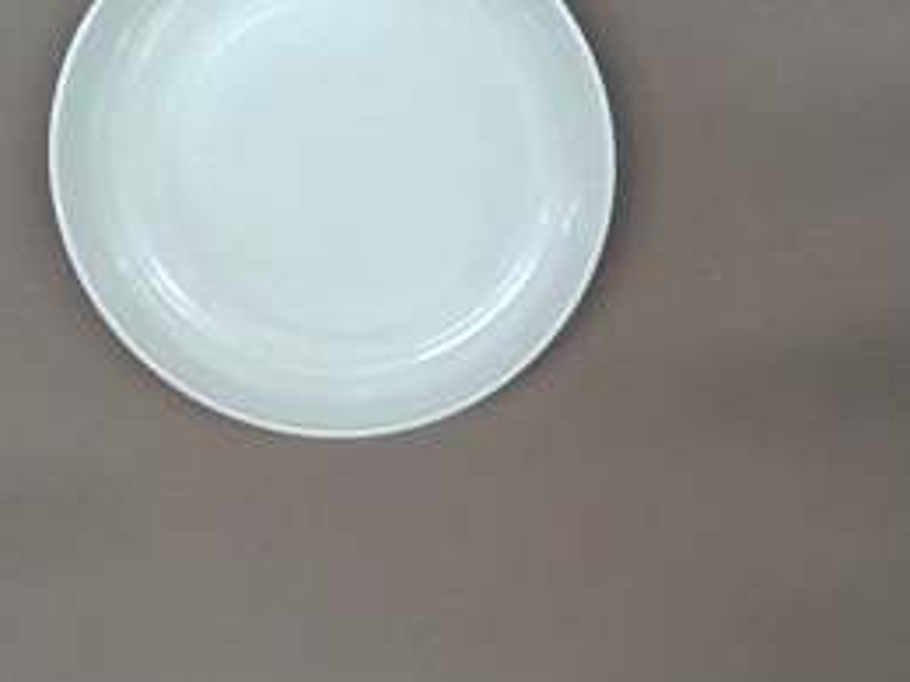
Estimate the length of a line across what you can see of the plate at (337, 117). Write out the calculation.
Physical size ≈ 19.8 cm
Edge pixels: (50, 159), (614, 159)
Apparent size = 614 − 50 = 564 px
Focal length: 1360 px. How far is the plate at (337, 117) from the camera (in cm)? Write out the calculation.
Depth = focal length × physical size / apparent size = 1360 × 19.8 / 564 = 47.7 cm
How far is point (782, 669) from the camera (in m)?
0.566
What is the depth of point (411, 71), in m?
0.481
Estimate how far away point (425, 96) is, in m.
0.484
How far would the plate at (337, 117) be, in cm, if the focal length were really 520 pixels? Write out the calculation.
Depth = focal length × physical size / apparent size = 520 × 19.8 / 564 = 18.3 cm
